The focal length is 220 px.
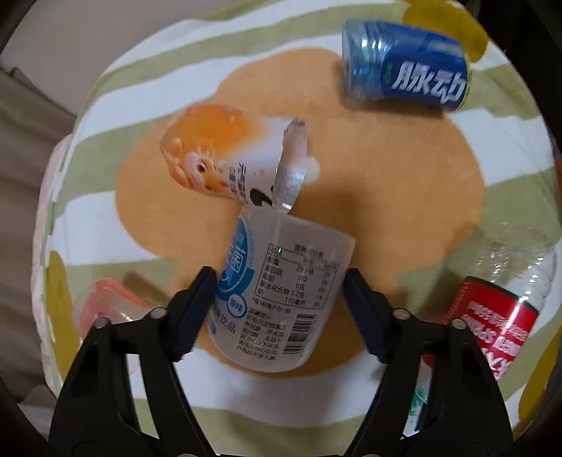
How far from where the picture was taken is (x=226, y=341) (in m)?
0.096

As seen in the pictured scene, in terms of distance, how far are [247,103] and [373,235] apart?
13.8cm

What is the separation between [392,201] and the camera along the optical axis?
0.118m

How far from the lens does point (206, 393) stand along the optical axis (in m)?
0.115

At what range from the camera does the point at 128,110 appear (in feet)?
0.579

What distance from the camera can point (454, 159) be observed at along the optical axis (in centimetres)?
10.9

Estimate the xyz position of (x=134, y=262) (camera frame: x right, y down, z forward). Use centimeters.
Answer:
(-11.5, 3.1, 14.5)

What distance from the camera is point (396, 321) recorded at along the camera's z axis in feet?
0.226

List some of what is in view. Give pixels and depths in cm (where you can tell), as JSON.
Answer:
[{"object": "white cup", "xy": [281, 295], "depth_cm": 8.9}, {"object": "orange cup", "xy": [218, 155]}]

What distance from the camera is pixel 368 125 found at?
12.9 centimetres

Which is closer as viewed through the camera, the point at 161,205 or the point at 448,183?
the point at 448,183

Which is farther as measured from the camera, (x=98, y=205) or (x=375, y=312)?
(x=98, y=205)

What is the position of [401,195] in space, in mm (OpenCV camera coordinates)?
(77, -17, 117)

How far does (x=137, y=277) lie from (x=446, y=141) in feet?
0.850

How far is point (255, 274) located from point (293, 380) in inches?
2.98

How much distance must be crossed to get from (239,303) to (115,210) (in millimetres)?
153

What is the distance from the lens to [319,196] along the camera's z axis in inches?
5.15
